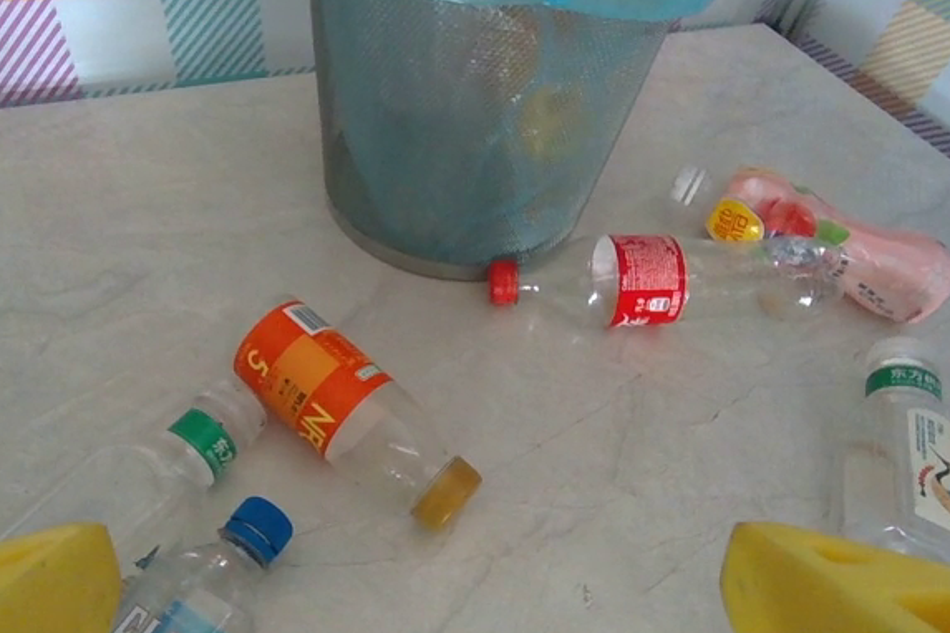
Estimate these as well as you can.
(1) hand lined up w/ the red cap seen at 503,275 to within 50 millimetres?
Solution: Nope
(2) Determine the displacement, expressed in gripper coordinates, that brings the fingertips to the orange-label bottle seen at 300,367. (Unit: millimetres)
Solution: Left by 62 millimetres / down by 109 millimetres / forward by 236 millimetres
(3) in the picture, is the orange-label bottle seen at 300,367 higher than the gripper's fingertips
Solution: Yep
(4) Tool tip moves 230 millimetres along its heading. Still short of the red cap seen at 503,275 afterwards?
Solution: Yep
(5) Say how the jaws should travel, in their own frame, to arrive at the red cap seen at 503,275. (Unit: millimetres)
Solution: Right by 61 millimetres / down by 104 millimetres / forward by 351 millimetres
